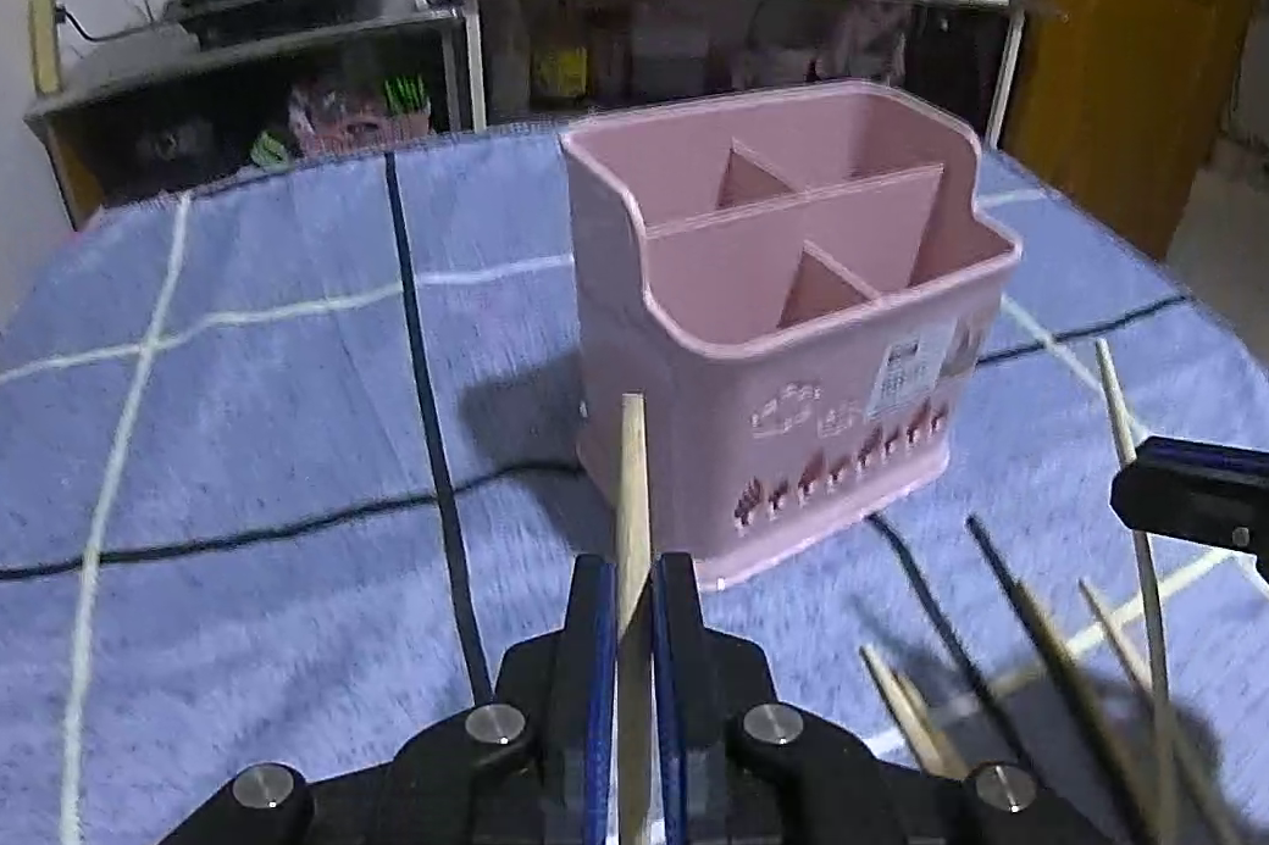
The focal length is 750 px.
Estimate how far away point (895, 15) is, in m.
1.416
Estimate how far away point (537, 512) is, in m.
0.283
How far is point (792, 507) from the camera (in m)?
0.267
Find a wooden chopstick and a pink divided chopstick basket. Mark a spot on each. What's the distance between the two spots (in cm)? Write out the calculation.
Wooden chopstick: at (1198, 780), depth ≈ 18.9 cm
Pink divided chopstick basket: at (792, 270), depth ≈ 25.5 cm
Difference across the image ≈ 24.1 cm
Depth difference = 25.5 - 18.9 = 6.6 cm
Total distance = √(difference across the image² + depth difference²) = √(24.1² + 6.6²) = 25.0 cm
